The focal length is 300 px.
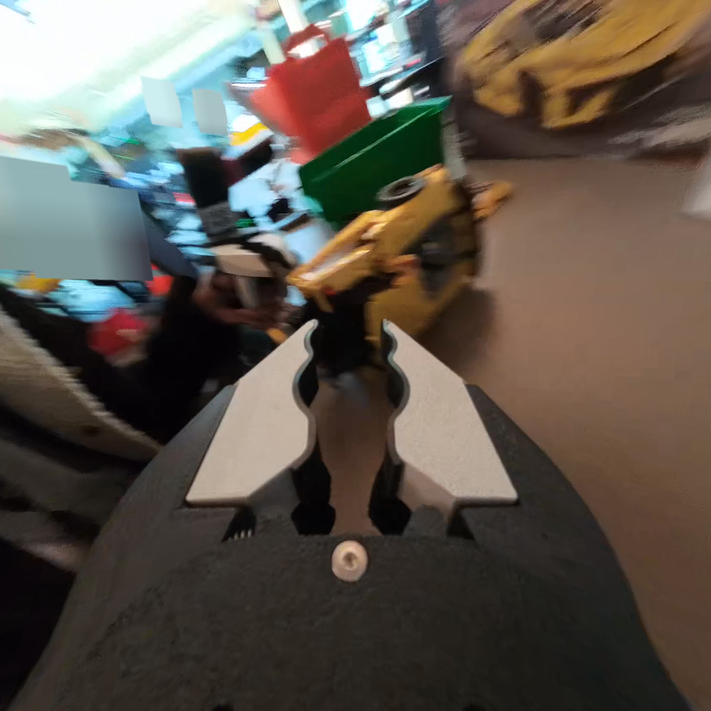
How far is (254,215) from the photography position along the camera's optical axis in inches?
39.85

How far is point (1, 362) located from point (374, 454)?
339mm

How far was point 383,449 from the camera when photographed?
0.807ft

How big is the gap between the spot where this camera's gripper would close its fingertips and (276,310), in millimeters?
220

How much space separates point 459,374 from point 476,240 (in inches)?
5.35

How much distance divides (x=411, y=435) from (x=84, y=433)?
0.385 meters

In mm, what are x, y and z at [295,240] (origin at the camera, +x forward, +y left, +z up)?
(685, 137, 265)

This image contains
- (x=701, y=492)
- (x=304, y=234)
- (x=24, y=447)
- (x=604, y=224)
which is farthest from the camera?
(x=304, y=234)

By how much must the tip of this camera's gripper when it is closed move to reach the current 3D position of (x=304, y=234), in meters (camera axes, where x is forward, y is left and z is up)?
(0.536, 0.117, 0.264)

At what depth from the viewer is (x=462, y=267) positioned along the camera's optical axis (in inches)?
12.12

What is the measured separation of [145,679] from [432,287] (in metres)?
0.290

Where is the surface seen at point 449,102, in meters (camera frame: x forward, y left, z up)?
(0.531, -0.167, 0.450)

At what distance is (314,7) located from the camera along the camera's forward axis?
384.9cm

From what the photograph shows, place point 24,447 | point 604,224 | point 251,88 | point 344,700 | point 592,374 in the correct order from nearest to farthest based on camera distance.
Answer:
point 344,700
point 592,374
point 24,447
point 604,224
point 251,88

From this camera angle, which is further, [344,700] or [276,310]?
[276,310]

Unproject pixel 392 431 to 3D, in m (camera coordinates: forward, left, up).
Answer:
(0.079, -0.010, -0.020)

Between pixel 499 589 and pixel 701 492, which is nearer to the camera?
pixel 499 589

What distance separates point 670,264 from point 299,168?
68.3cm

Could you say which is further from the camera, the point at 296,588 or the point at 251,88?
the point at 251,88

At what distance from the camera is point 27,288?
2742mm

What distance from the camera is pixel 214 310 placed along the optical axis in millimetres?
373

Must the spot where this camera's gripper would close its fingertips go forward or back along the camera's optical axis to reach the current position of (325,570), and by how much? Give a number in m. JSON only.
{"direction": "back", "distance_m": 0.104}

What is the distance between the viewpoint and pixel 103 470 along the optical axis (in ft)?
1.075

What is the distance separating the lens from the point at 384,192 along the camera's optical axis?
0.903 feet

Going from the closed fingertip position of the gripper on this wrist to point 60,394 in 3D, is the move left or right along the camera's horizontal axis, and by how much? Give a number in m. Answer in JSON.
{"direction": "left", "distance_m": 0.289}

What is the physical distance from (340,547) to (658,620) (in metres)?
0.179

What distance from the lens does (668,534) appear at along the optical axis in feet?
0.485
